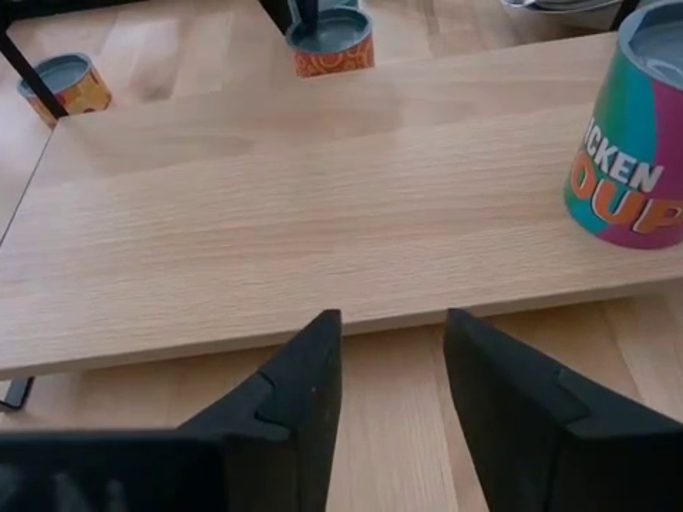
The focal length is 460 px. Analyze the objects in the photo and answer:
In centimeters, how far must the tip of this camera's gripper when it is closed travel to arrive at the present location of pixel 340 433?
13.6

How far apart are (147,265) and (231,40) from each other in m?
0.31

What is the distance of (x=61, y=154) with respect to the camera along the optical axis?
0.32 m

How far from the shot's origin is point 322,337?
0.281 feet

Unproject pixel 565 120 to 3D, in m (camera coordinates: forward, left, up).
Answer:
(0.273, -0.135, 0.082)

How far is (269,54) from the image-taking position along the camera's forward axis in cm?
44.3

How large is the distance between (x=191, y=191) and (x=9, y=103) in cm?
31.5

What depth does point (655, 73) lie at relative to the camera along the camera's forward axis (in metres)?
0.16

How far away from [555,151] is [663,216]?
7.8cm

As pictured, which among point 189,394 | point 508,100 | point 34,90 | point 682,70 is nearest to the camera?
point 682,70

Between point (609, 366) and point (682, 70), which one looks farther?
point (609, 366)

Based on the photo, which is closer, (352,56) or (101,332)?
(101,332)

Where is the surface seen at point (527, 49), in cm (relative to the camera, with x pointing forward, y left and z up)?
(31.9, -13.0, 14.5)

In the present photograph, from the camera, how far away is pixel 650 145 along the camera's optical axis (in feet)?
0.57

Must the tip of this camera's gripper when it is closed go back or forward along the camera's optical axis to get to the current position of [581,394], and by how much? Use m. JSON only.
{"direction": "back", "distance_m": 0.044}

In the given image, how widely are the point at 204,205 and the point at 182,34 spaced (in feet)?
1.02

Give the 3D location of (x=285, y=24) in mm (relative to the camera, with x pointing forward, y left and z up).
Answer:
(354, 43, 176)

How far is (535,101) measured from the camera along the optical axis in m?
0.28

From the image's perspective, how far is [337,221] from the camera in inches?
9.82

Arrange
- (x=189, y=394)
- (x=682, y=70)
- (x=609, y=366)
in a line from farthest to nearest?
(x=189, y=394), (x=609, y=366), (x=682, y=70)

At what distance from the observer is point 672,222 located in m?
0.20

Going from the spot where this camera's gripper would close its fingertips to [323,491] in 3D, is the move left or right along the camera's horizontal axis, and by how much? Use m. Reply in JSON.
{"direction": "left", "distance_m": 0.017}

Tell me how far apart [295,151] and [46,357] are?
17.1 centimetres

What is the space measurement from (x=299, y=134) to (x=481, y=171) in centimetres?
11.6

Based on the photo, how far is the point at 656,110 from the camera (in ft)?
0.54

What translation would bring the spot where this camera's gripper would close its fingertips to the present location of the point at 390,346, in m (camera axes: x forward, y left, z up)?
(0.141, -0.012, -0.030)
